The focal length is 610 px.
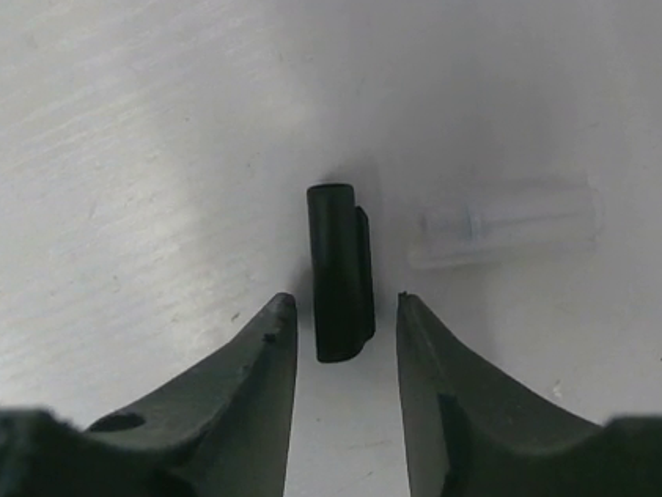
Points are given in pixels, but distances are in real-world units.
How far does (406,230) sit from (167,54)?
2.70 inches

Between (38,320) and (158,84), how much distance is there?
0.223 ft

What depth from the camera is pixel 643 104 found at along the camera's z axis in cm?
13.6

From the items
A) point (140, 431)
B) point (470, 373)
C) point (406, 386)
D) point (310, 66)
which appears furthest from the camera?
point (310, 66)

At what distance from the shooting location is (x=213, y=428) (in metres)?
0.072

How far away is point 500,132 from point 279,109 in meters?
0.051

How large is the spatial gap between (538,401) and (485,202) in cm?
6.9

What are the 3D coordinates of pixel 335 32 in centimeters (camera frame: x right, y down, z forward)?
(0.1, -4.8, 13.6)

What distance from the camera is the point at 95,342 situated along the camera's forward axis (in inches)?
6.24

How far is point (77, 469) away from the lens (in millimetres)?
37

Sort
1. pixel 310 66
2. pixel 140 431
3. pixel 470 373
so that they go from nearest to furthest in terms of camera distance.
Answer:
1. pixel 140 431
2. pixel 470 373
3. pixel 310 66

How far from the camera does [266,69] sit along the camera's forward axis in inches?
5.47

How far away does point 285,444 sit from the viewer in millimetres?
119

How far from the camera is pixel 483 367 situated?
3.81 inches

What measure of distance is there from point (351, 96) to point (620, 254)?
7.5 cm

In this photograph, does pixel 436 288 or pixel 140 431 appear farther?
pixel 436 288

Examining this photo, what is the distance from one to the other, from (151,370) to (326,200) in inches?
2.56

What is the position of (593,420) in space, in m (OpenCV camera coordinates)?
(0.068, 0.045, 0.156)

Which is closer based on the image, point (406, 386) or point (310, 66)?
point (406, 386)

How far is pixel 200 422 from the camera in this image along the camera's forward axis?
74 mm

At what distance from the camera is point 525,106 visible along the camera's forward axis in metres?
0.137

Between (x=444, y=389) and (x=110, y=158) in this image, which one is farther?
(x=110, y=158)

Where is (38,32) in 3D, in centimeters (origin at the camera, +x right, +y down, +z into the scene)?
(-6.7, -4.9, 14.0)
